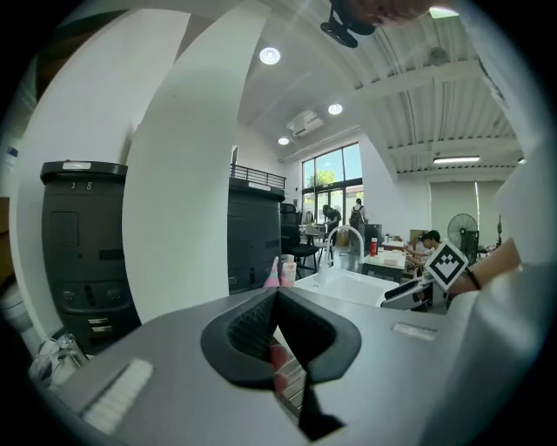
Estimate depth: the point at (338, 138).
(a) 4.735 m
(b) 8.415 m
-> (a)
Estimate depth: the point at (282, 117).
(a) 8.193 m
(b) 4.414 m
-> (b)
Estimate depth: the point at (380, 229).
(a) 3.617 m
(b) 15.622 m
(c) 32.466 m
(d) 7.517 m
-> (a)
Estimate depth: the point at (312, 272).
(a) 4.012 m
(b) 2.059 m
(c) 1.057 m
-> (b)
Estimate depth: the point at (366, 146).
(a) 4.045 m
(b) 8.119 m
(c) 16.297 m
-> (a)
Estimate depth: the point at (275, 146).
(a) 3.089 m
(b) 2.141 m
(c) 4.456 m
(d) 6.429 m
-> (d)
